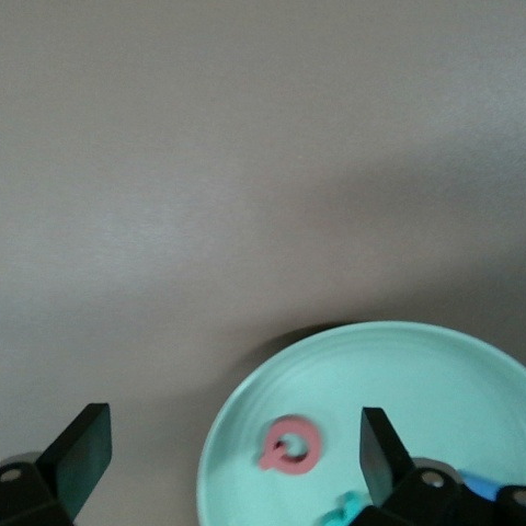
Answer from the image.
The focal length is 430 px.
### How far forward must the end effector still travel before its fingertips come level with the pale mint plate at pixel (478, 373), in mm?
58

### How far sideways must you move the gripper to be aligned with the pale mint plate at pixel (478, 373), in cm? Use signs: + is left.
-12.3

